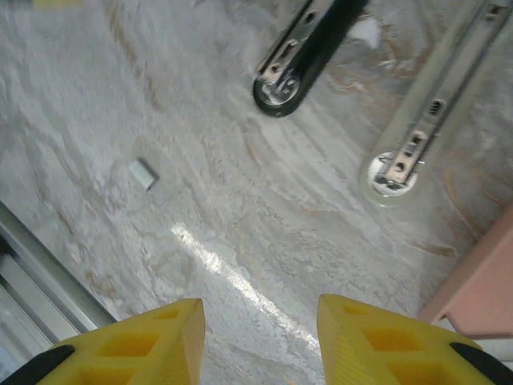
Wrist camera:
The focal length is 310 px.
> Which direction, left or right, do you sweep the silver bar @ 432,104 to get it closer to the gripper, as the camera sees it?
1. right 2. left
2
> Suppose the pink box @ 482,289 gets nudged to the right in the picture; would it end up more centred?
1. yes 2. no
2
